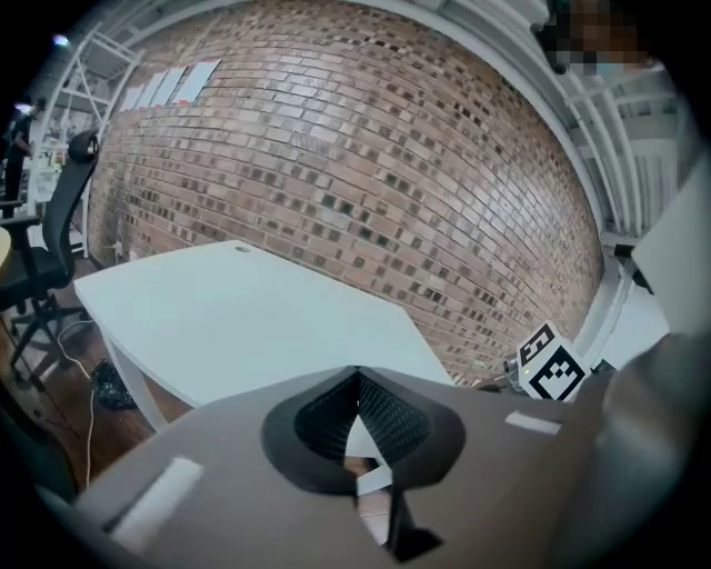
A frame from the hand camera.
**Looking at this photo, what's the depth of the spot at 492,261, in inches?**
28.8 inches

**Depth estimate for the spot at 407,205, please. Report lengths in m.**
0.631 metres

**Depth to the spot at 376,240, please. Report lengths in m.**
0.670 metres

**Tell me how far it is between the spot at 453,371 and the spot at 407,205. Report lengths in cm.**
107.1 centimetres

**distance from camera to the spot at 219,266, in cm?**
37.1 centimetres

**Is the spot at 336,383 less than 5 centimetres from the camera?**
no

